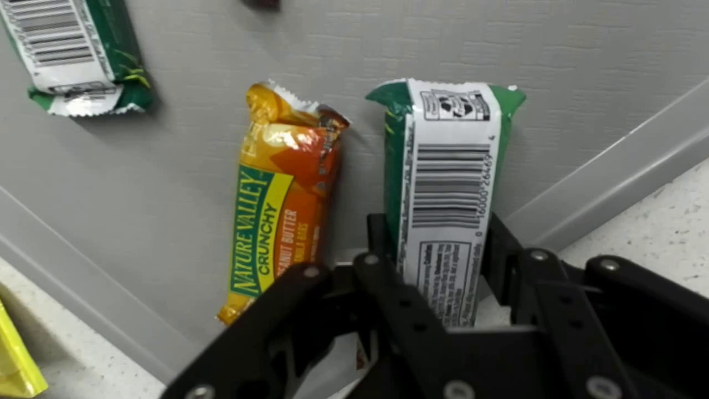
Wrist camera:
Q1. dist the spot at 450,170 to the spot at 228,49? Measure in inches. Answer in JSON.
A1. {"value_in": 4.4}

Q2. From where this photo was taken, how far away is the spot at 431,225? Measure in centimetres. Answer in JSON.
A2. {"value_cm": 14.2}

